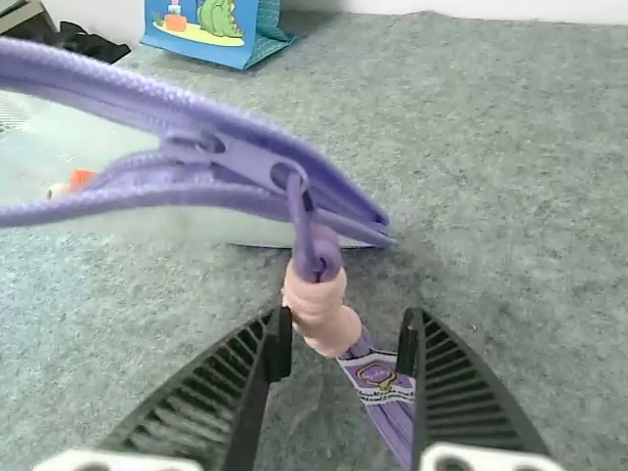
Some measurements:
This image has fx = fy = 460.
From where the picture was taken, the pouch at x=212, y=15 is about 50.0 centimetres away.
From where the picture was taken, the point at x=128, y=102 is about 10.4 centimetres away.
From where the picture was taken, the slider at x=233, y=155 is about 10.8 centimetres away.
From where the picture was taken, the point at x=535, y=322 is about 21.9 centimetres away.
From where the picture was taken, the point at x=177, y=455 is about 7.7 centimetres away.
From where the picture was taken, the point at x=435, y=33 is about 44.3 centimetres away.
